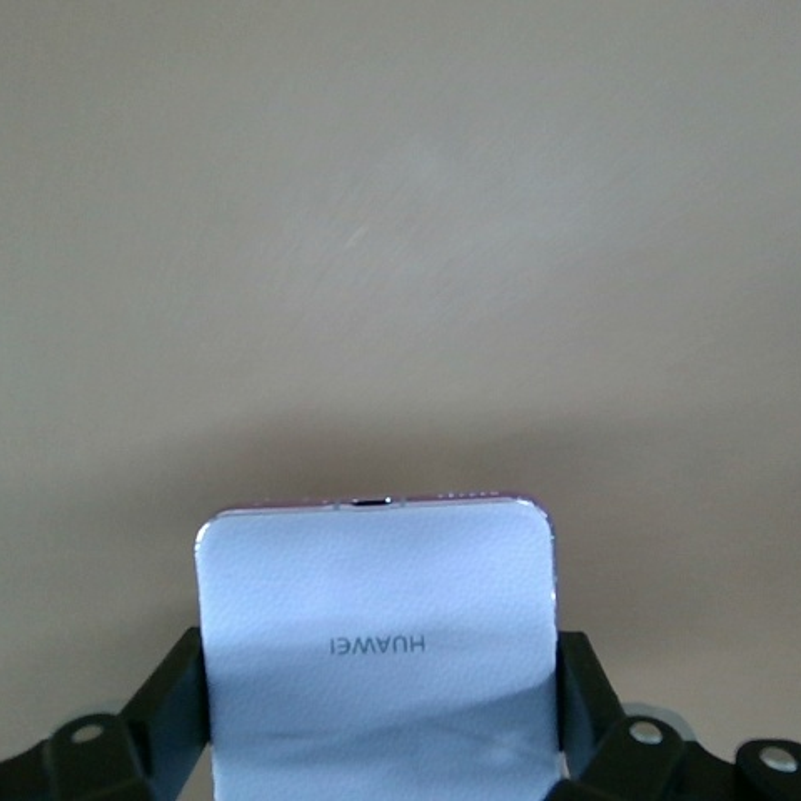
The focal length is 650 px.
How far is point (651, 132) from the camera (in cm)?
21.8
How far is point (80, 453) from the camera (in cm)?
21.5
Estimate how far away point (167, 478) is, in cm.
21.7
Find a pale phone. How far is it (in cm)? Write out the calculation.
Position in the image: (379, 629)
Endpoints: (205, 656), (555, 646)
Apparent size = sqrt((555 - 205)^2 + (656 - 646)^2) = 350 px
True size ≈ 7.2 cm
Depth = focal length * true size / apparent size = 650 * 7.2 / 350 = 13.4 cm
